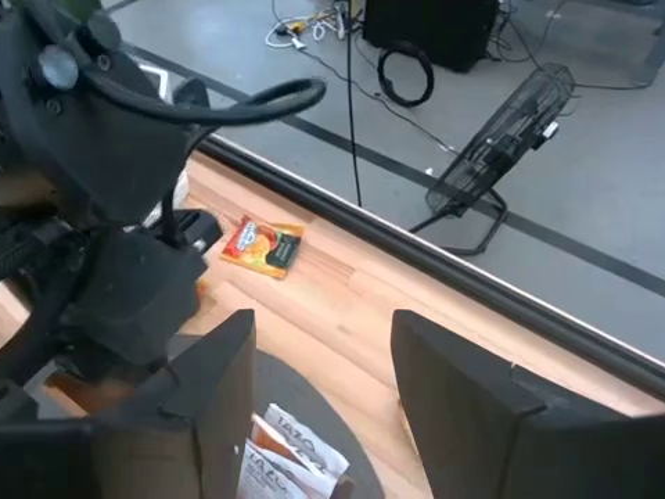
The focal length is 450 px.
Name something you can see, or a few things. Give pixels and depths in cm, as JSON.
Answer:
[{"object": "tray", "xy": [317, 408], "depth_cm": 38.6}]

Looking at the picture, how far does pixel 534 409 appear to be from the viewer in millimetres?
64

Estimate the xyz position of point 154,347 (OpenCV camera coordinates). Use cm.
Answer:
(-8.8, 4.8, 21.2)

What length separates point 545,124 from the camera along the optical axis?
1.303 metres

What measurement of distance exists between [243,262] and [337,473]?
24.9cm

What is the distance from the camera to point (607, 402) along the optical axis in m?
0.412

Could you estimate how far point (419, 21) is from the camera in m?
2.187

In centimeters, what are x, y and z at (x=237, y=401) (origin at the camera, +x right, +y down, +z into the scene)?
(-1.7, 2.7, 7.9)

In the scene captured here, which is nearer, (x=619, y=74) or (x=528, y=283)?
(x=528, y=283)

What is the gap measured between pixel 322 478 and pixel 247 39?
2564 mm

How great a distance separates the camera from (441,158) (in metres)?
1.870

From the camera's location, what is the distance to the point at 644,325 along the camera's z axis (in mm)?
1456

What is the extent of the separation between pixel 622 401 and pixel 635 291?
1328 millimetres

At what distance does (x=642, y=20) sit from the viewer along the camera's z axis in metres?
2.657

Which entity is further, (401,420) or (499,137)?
(499,137)

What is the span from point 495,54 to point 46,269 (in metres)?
2.581

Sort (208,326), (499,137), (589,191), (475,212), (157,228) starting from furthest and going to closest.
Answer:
1. (589,191)
2. (475,212)
3. (499,137)
4. (208,326)
5. (157,228)

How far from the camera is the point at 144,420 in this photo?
0.177ft
